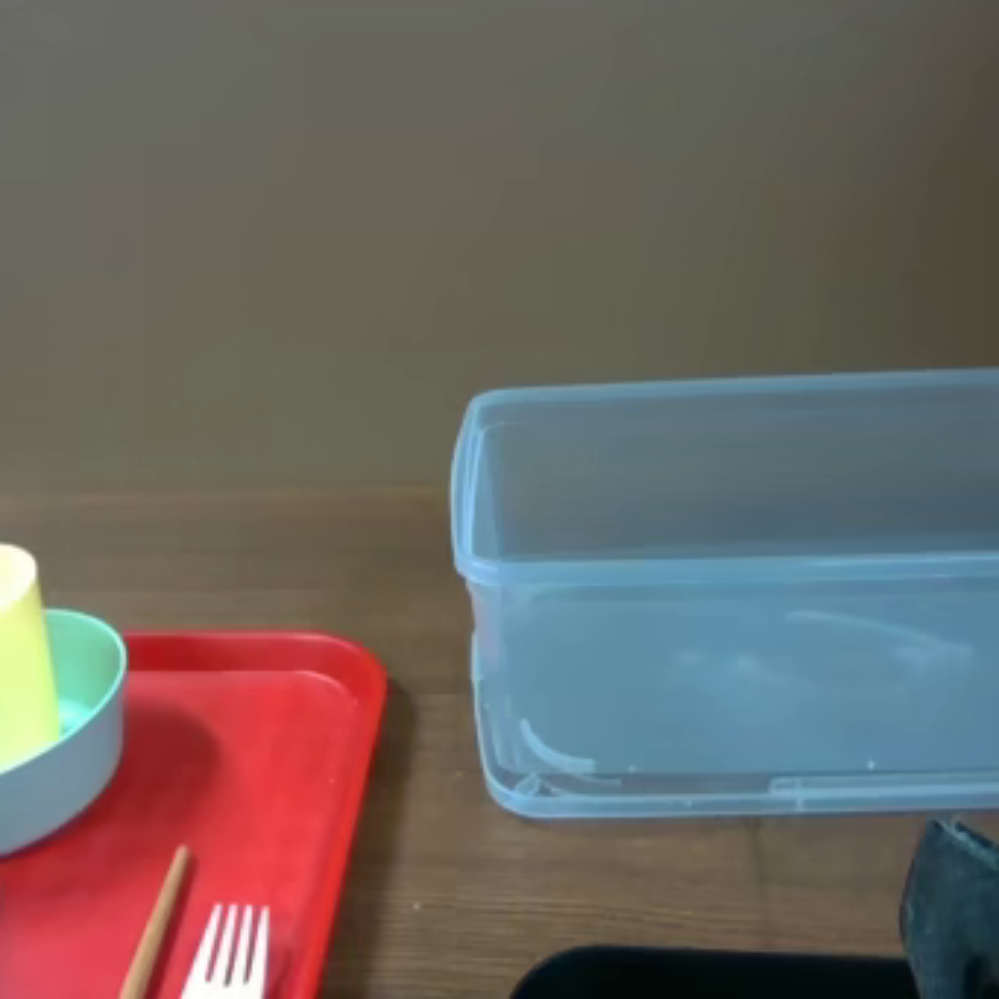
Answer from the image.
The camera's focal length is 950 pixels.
left or right for the bowl at 24,798
=> left
How much farther forward along the gripper's axis is the bowl at 24,798 than the fingertips in meters? No need to be exact.
=> 0.19
